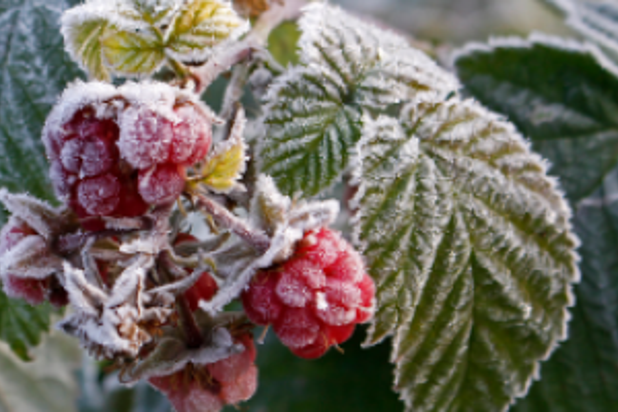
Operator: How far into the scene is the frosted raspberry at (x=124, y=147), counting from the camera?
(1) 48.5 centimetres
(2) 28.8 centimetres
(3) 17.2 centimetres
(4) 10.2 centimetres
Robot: (4)
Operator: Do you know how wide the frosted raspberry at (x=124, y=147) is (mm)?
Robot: 19 millimetres.
